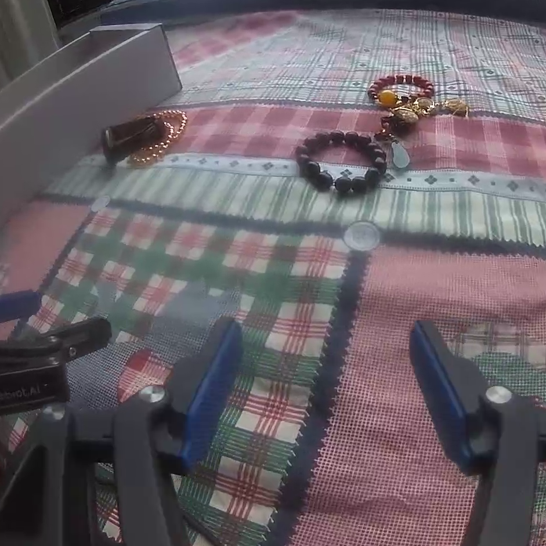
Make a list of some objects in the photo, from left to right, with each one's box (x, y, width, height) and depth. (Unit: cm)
- dark bead bracelet: [295, 130, 92, 64], 26.7 cm
- red bead bracelet: [367, 74, 68, 28], 34.3 cm

